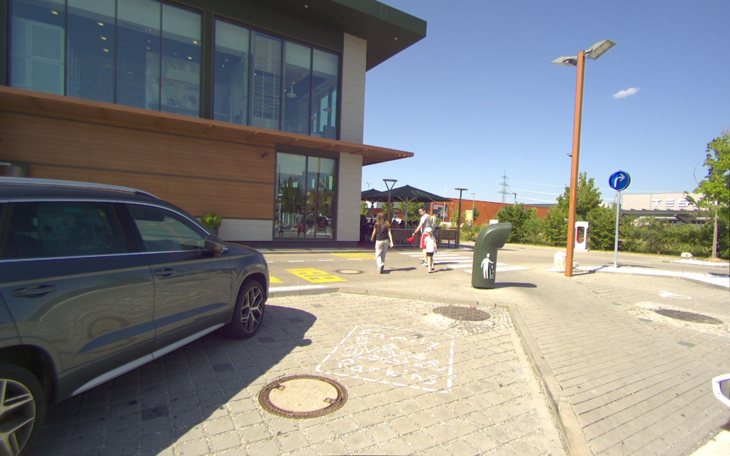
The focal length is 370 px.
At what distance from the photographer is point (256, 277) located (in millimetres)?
4718

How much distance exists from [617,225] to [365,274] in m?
22.5

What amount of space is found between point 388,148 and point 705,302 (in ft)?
35.4

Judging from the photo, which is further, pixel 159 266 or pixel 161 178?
pixel 161 178

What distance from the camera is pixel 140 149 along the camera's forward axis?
1202 cm

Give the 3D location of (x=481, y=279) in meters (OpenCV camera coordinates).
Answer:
(2.34, 0.95, 7.67)

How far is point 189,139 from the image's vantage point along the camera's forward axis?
12.8 metres

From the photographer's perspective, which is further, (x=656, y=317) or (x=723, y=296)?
(x=723, y=296)

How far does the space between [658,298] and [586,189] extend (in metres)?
26.2

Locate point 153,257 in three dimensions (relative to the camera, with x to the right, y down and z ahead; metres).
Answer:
(-1.76, 0.21, 3.08)

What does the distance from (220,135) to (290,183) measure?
2194 centimetres

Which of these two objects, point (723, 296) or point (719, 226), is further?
point (719, 226)

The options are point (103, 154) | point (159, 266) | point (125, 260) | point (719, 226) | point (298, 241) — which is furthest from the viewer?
point (719, 226)

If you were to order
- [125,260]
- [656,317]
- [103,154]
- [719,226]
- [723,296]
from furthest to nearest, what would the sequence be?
[719,226], [103,154], [723,296], [656,317], [125,260]

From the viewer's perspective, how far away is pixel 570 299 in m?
7.03

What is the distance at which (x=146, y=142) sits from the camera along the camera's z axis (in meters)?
12.1

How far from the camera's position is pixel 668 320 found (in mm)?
5886

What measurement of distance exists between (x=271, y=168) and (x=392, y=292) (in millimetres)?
9178

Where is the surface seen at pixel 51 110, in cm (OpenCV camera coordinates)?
(-916, -336, 1083)

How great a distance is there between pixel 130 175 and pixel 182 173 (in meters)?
1.51

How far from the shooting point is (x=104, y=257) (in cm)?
267

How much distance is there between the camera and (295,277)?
8601mm

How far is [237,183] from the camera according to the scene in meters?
13.7
